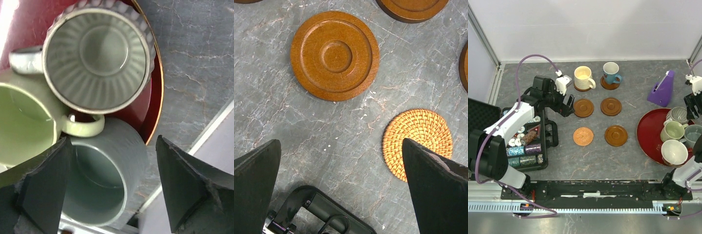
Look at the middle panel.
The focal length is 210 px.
**Question:** Tell me the sideways offset of the coaster at (335, 55) relative to the end effector. In centimetres, please.
**Answer:** left: 0.7

**Question:** Give the depth of the coaster at (335, 55) relative to the camera. In centimetres, please. Number only.
**Answer:** 26.2

